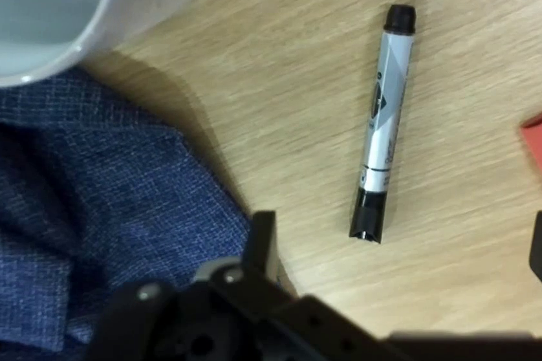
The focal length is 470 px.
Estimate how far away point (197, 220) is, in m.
0.28
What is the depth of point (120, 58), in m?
0.25
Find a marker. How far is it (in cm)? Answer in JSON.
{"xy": [400, 25], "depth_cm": 22.8}
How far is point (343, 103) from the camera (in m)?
0.26
